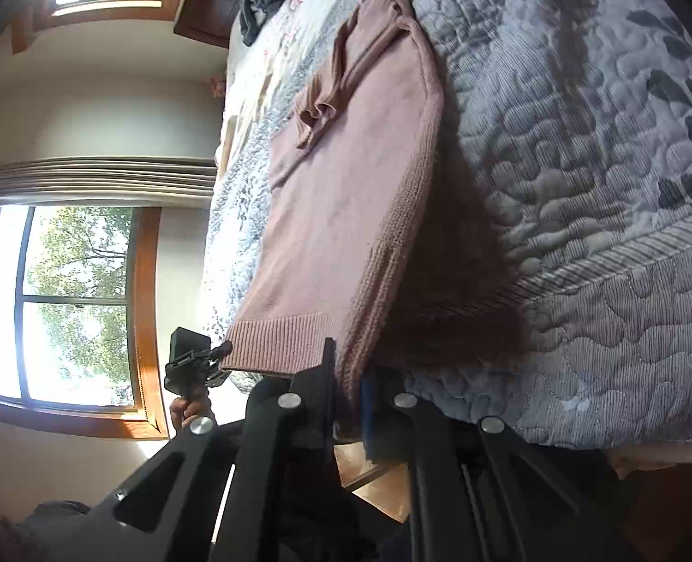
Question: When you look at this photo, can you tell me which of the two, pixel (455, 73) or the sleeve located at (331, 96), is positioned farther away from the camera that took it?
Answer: the sleeve located at (331, 96)

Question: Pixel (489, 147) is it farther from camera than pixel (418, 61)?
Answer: no

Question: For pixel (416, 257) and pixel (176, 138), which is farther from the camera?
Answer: pixel (176, 138)

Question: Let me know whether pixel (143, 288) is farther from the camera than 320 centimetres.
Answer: no

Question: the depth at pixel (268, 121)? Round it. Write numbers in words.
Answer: sixty-nine centimetres

